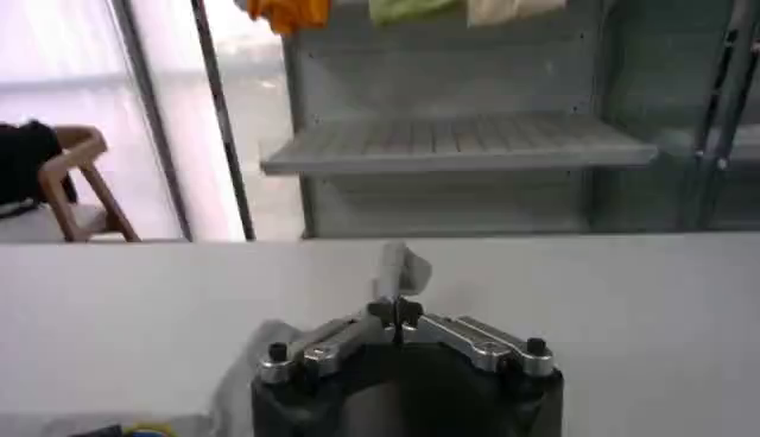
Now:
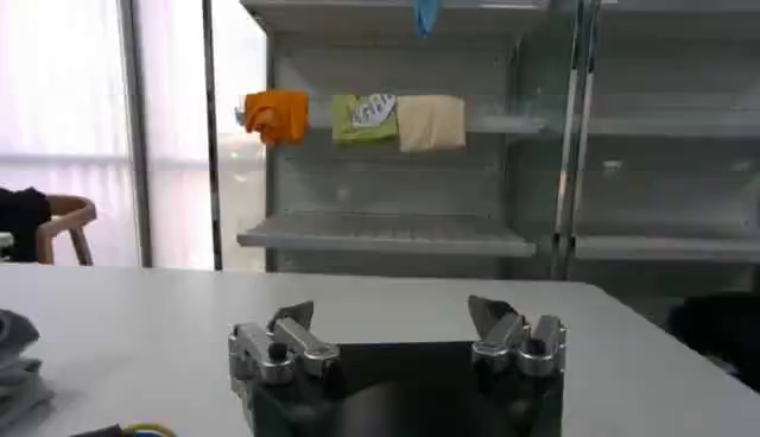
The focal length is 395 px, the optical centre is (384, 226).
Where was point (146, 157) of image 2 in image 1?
[149, 70]
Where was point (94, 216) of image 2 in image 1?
[103, 149]
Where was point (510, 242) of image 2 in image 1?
[619, 146]
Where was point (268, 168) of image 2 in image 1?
[289, 67]
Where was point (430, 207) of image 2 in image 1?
[498, 102]
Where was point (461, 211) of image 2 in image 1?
[539, 106]
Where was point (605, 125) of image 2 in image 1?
out of view
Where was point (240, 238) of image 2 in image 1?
[264, 166]
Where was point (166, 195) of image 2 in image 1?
[181, 114]
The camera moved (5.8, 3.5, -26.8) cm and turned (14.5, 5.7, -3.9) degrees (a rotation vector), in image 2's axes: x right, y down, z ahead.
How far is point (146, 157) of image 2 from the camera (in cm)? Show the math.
In image 1: (149, 70)
Lens distortion: small
Corrected for the turn = (149, 70) rotated by (-14.5, -5.7, 3.9) degrees = (120, 155)
Disparity in x = 120 − 146 = -26 px
Pixels from centre = 120 − 384 = -264 px
Depth = (focal length × move right − pixels from centre × move ahead) / disparity = (395 × 5.8 − (-264) × (-26.8)) / (-26) = (2291 − 7075.2) / (-26) = -4784.2 / (-26) = 184.0 cm
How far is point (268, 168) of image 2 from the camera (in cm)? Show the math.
In image 1: (289, 67)
Lens distortion: small
Corrected for the turn = (289, 67) rotated by (-14.5, -5.7, 3.9) degrees = (262, 165)
Disparity in x = 262 − 268 = -6 px, too small to triangulate
Estimated depth ≈ 153.6 cm
